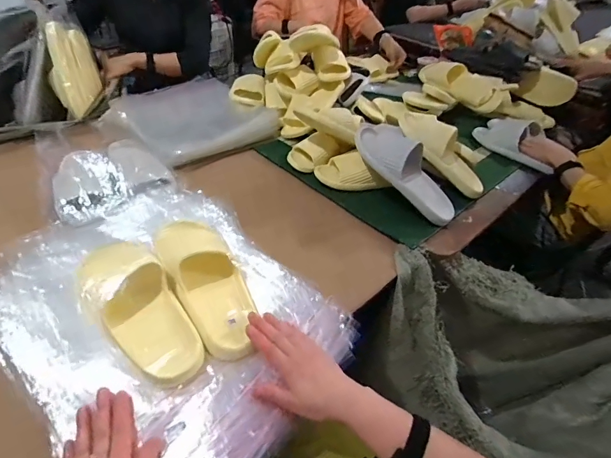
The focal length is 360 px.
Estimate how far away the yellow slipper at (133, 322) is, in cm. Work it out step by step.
Edge pixels: (101, 247), (181, 384)
True span across the line of sight ≈ 22.2 cm
Span in pixels = √((181 - 101)² + (384 - 247)²) = 159 px
Depth = focal length · true span / span in pixels = 360 · 22.2 / 159 = 50.3 cm
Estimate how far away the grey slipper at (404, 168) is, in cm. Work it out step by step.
Edge pixels: (358, 129), (454, 215)
True span across the line of sight ≈ 29.1 cm
Span in pixels = √((454 - 358)² + (215 - 129)²) = 129 px
Depth = focal length · true span / span in pixels = 360 · 29.1 / 129 = 81.2 cm
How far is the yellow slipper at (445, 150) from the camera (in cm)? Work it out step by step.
Edge pixels: (407, 111), (477, 199)
True span across the line of sight ≈ 28.0 cm
Span in pixels = √((477 - 407)² + (199 - 111)²) = 112 px
Depth = focal length · true span / span in pixels = 360 · 28.0 / 112 = 90.0 cm
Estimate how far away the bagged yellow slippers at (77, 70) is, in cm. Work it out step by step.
Edge pixels: (48, 21), (82, 119)
True span across the line of sight ≈ 31.6 cm
Span in pixels = √((82 - 48)² + (119 - 21)²) = 104 px
Depth = focal length · true span / span in pixels = 360 · 31.6 / 104 = 109.4 cm
